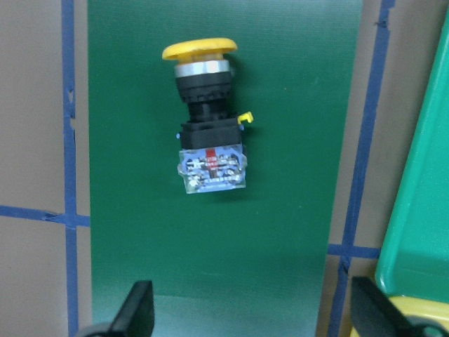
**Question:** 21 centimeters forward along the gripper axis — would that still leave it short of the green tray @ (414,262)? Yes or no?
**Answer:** No

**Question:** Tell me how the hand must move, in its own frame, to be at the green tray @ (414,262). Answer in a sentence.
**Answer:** The hand-frame displacement from the fingertips to the green tray @ (414,262) is 5.6 inches to the right, 1.3 inches down and 4.2 inches forward.

